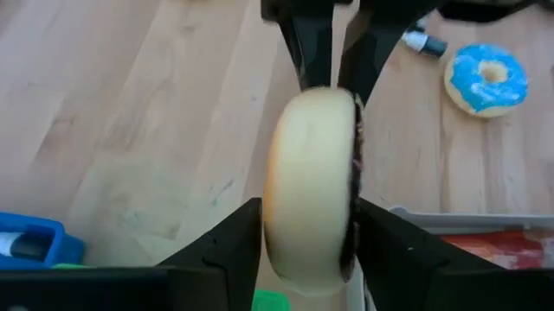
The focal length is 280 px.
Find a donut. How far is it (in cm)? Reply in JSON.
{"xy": [486, 77], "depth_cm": 28.6}
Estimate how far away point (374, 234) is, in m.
0.09
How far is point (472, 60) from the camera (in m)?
0.29
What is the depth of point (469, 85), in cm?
28.6
